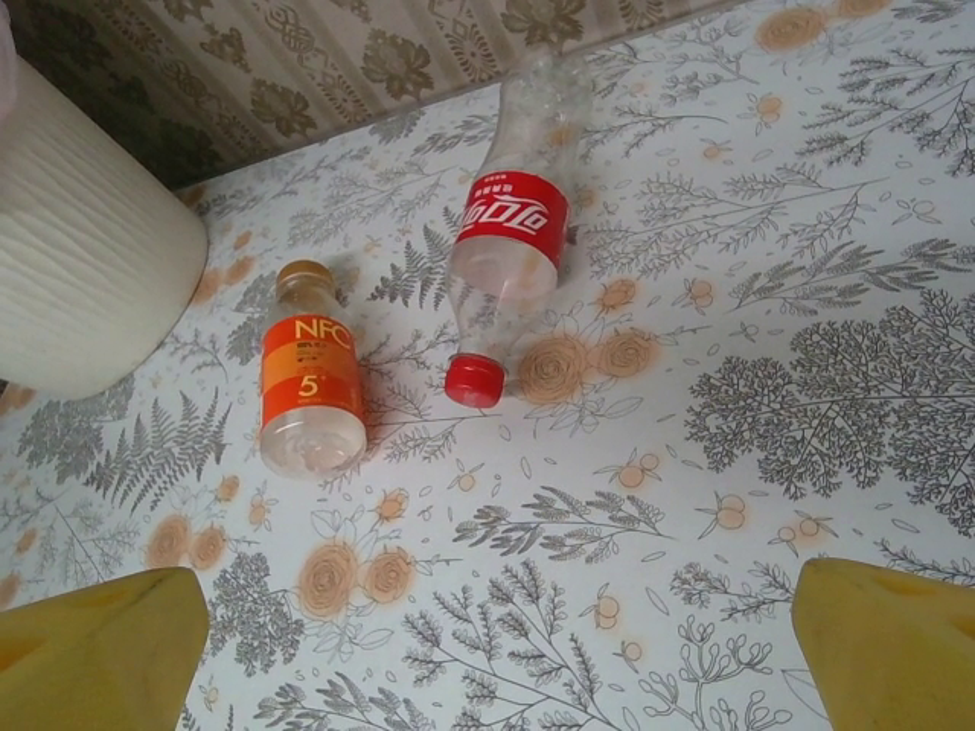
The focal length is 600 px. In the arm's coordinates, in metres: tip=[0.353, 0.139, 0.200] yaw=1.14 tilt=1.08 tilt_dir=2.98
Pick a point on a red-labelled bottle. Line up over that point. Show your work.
Red-labelled bottle: at (506, 255)
Spot straight below the gripper: (703, 682)
Offset right in the picture ≈ -0.051 m
Offset up in the picture ≈ 0.200 m
Picture right, in the arm's axes = (cos(yaw), sin(yaw)) = (cos(1.14), sin(1.14)) = (0.418, 0.909)
Picture up, in the arm's axes = (-sin(yaw), cos(yaw)) = (-0.909, 0.418)
Move = offset right × picture right + offset up × picture up = -0.051 × (0.418, 0.909) + 0.200 × (-0.909, 0.418) = (-0.203, 0.037) m
New position = tip + move = (0.353, 0.139) + (-0.203, 0.037) = (0.150, 0.176) m
Distance to move = √((-0.203)² + 0.037²) = 0.206 m
Lined up to begin with (within 0.02 m)? 0.206 ≥ 0.02, so no
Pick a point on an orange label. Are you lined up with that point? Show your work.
Orange label: at (310, 369)
Spot straight below the gripper: (703, 682)
Offset right in the picture ≈ -0.172 m
Offset up in the picture ≈ 0.161 m
Picture right, in the arm's axes = (cos(yaw), sin(yaw)) = (cos(1.14), sin(1.14)) = (0.418, 0.909)
Picture up, in the arm's axes = (-sin(yaw), cos(yaw)) = (-0.909, 0.418)
Move = offset right × picture right + offset up × picture up = -0.172 × (0.418, 0.909) + 0.161 × (-0.909, 0.418) = (-0.218, -0.089) m
New position = tip + move = (0.353, 0.139) + (-0.218, -0.089) = (0.135, 0.050) m
Distance to move = √((-0.218)² + (-0.089)²) = 0.235 m
Lined up (within 0.02 m)? 0.235 ≥ 0.02, so no
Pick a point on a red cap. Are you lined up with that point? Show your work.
Red cap: at (476, 376)
Spot straight below the gripper: (703, 682)
Offset right in the picture ≈ -0.076 m
Offset up in the picture ≈ 0.138 m
Picture right, in the arm's axes = (cos(yaw), sin(yaw)) = (cos(1.14), sin(1.14)) = (0.418, 0.909)
Picture up, in the arm's axes = (-sin(yaw), cos(yaw)) = (-0.909, 0.418)
Move = offset right × picture right + offset up × picture up = -0.076 × (0.418, 0.909) + 0.138 × (-0.909, 0.418) = (-0.157, -0.011) m
New position = tip + move = (0.353, 0.139) + (-0.157, -0.011) = (0.196, 0.128) m
Distance to move = √((-0.157)² + (-0.011)²) = 0.157 m
Lined up (within 0.02 m)? 0.157 ≥ 0.02, so no
